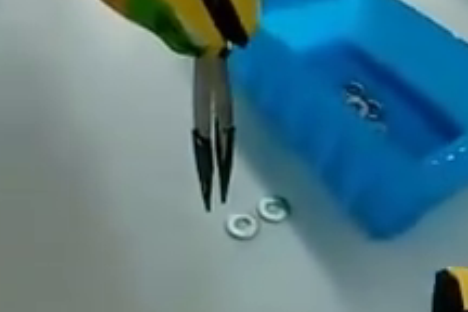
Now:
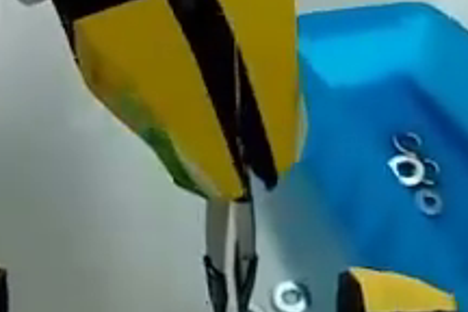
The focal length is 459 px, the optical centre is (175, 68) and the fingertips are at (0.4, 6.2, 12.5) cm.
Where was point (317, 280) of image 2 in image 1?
[294, 194]
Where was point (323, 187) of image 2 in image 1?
[287, 126]
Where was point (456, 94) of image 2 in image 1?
[390, 51]
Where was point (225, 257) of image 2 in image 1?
[210, 124]
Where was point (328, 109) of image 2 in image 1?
[285, 67]
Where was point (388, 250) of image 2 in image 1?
[344, 165]
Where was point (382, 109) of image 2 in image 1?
[329, 66]
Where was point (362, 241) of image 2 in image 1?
[324, 161]
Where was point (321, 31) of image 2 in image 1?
[273, 5]
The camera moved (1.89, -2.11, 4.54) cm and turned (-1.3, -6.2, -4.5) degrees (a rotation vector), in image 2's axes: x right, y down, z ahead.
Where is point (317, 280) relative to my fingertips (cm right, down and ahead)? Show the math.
In image 1: (294, 194)
Lens distortion: too large to triangulate
Depth by eye ≈ 16.3 cm
Right of the camera ≈ 5.7 cm
Down from the camera ≈ 8.5 cm
Offset = (right, down, depth) - fingertips = (5.7, 8.5, 16.3) - (0.4, 6.2, 12.5) = (5.3, 2.3, 3.8) cm
Between the fingers? no
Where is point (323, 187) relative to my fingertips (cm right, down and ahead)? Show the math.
In image 1: (287, 126)
Lens distortion: too large to triangulate
Depth by eye ≈ 19.1 cm
Right of the camera ≈ 6.6 cm
Down from the camera ≈ 5.3 cm
Offset = (right, down, depth) - fingertips = (6.6, 5.3, 19.1) - (0.4, 6.2, 12.5) = (6.2, -0.9, 6.6) cm
Between the fingers? no
